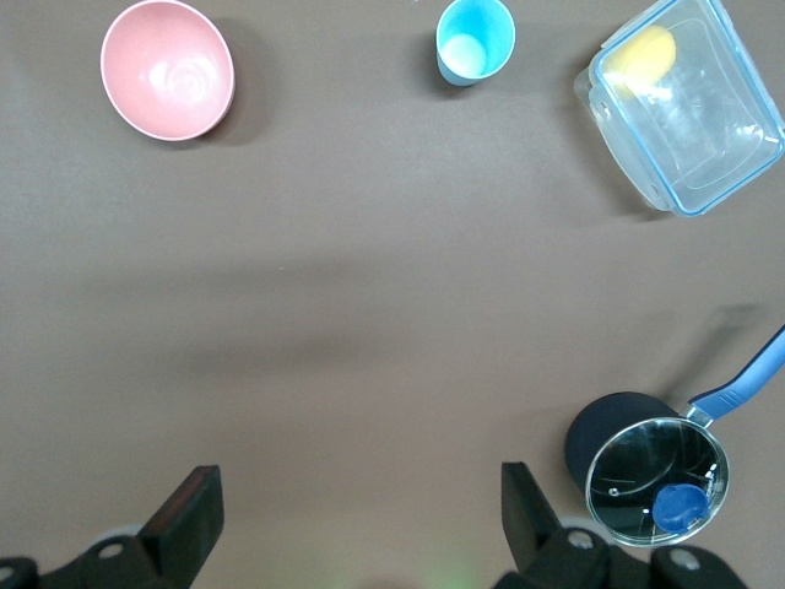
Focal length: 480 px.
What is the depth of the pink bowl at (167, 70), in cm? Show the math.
Real span: about 13.4 cm
Edge pixels: (102, 70), (233, 70)
Span in the image = 233 - 102 = 131 px
Depth = focal length * real span / span in the image = 480 * 13.4 / 131 = 49.1 cm
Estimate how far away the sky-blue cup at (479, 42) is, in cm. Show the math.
Real span: about 8.2 cm
Edge pixels: (437, 42), (514, 42)
Span in the image = 514 - 437 = 77 px
Depth = focal length * real span / span in the image = 480 * 8.2 / 77 = 51.1 cm
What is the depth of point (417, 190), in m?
0.563
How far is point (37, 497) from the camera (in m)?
0.641
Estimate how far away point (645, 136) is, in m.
0.511
